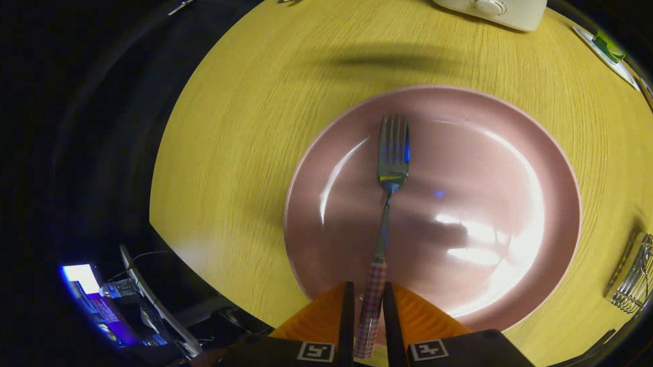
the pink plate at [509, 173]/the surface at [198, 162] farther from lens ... The surface at [198, 162].
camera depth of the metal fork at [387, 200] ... 138 millimeters.
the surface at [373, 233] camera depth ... 144 millimeters.
